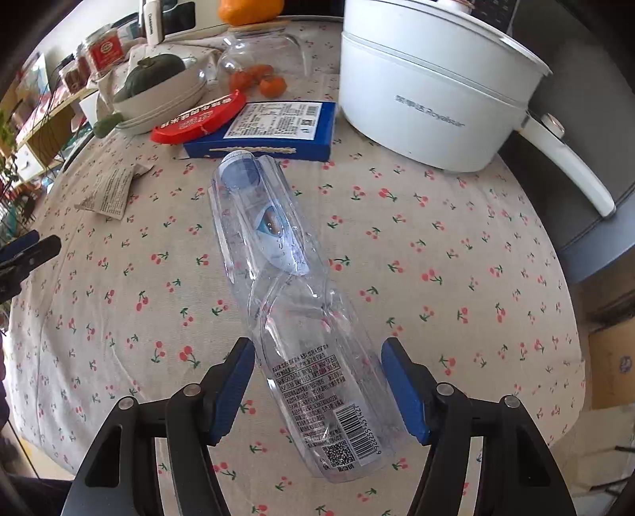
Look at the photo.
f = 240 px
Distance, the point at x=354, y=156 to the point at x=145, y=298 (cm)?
23.9cm

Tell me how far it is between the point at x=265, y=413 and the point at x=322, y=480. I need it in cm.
6.2cm

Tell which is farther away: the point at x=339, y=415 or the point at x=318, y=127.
The point at x=318, y=127

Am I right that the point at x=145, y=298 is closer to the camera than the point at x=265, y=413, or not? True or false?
False

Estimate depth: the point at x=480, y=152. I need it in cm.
18.7cm

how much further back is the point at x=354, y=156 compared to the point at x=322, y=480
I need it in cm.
10.8cm

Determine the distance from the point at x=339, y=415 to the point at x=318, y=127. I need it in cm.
24.0cm

